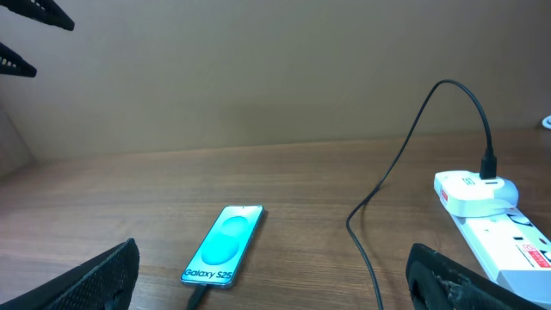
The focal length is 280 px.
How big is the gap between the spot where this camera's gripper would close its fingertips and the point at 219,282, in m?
0.253

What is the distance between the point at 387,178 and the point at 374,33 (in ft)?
0.877

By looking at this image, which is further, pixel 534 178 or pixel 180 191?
pixel 180 191

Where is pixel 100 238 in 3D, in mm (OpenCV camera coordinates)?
(-279, 136, 448)

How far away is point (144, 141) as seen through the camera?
29.97 inches

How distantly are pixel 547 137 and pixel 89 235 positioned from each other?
796 millimetres

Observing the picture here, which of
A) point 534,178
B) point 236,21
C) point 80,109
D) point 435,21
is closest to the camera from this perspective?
point 534,178

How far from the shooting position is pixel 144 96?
0.692 metres

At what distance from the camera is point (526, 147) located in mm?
459

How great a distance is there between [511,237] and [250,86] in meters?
0.501

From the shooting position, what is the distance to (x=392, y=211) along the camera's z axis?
0.379 metres

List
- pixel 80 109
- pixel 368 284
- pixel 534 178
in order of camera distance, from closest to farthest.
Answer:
pixel 368 284
pixel 534 178
pixel 80 109

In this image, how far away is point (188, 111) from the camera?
682mm

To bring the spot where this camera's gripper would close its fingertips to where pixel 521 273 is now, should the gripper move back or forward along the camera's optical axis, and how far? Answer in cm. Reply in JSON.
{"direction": "forward", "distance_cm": 14.7}

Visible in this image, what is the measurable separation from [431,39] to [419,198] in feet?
0.962

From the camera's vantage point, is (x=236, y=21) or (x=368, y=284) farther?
(x=236, y=21)

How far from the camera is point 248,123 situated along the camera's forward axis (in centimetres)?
65.8

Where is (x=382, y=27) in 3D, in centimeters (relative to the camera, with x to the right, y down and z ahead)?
(19.8, -22.8, 50.1)

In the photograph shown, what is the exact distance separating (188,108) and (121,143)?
10.25 inches

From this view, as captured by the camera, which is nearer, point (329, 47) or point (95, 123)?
point (329, 47)

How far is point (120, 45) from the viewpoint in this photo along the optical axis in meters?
0.643

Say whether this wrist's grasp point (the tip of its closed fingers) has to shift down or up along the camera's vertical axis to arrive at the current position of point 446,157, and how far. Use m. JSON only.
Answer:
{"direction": "up", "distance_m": 0.030}

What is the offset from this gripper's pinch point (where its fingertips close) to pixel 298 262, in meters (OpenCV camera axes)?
(0.030, 0.093, 0.235)

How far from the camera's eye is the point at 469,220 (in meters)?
0.306

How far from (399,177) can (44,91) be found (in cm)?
91.6

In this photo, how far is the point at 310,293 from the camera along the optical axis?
0.951 ft

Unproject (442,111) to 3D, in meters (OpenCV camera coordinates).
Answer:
(0.332, -0.083, 0.542)
